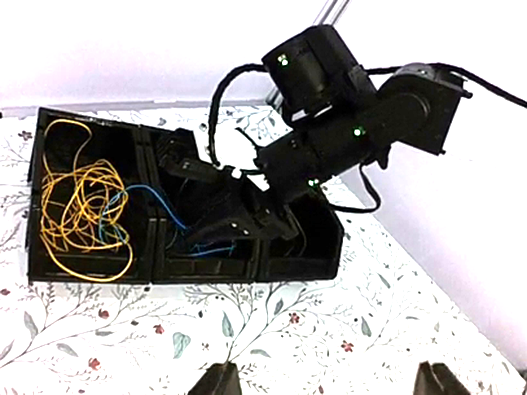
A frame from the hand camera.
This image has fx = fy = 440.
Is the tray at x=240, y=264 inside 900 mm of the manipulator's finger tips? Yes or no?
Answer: Yes
